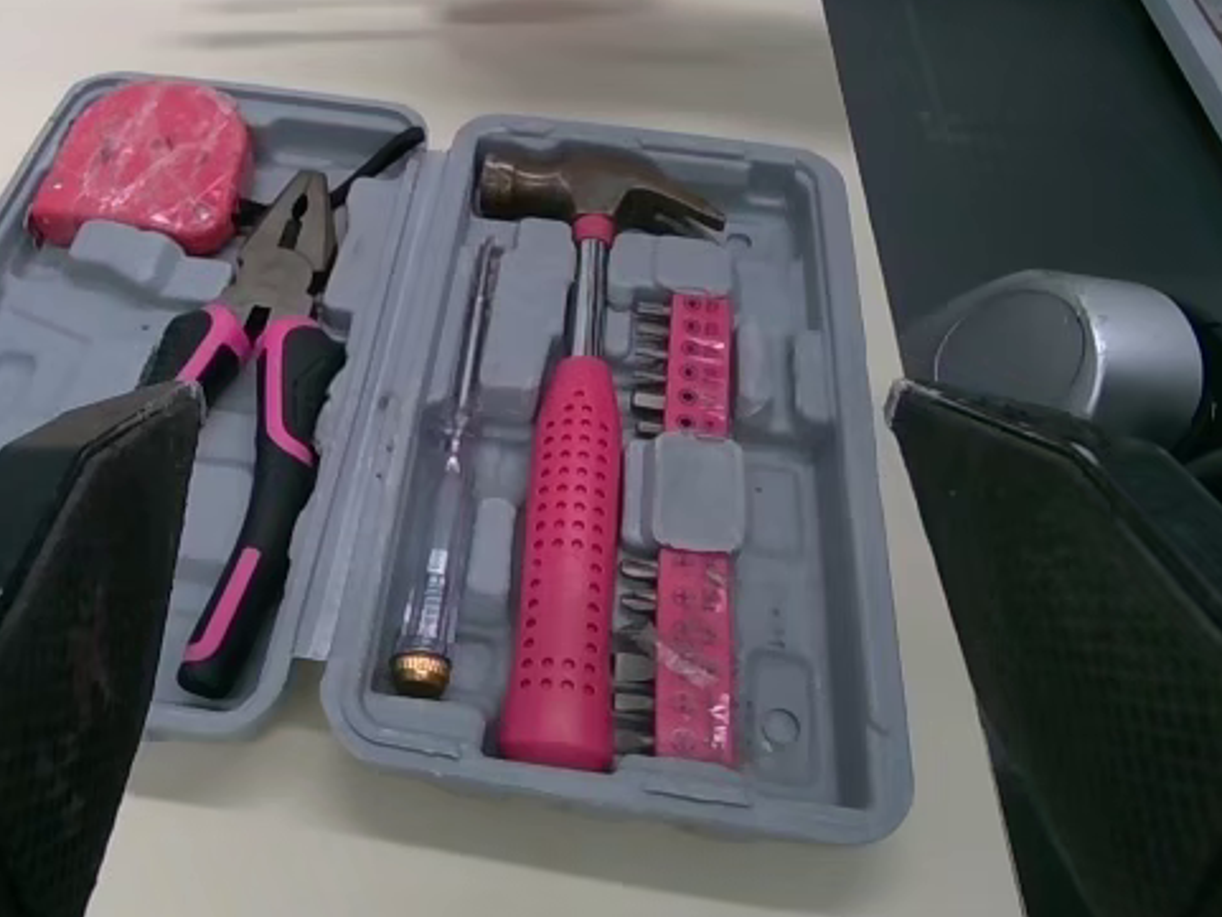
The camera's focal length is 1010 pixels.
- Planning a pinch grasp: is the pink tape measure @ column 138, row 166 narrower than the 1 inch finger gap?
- Nope.
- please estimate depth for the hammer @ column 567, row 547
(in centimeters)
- Roughly 22.5 centimeters from the viewpoint.
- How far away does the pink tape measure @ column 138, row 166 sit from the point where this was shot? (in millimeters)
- 296 millimeters.
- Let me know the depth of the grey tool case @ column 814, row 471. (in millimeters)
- Looks like 255 millimeters.
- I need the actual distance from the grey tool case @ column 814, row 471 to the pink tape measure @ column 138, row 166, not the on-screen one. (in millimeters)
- Approximately 208 millimeters.
